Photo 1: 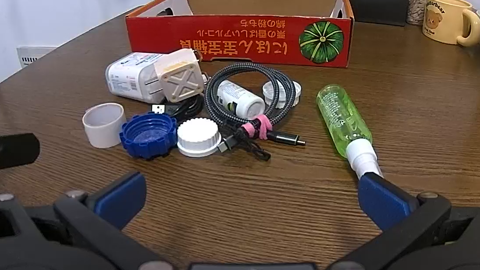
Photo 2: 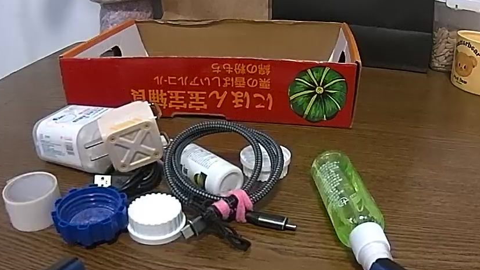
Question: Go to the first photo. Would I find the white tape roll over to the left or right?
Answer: Left

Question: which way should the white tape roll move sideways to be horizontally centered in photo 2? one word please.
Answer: Right

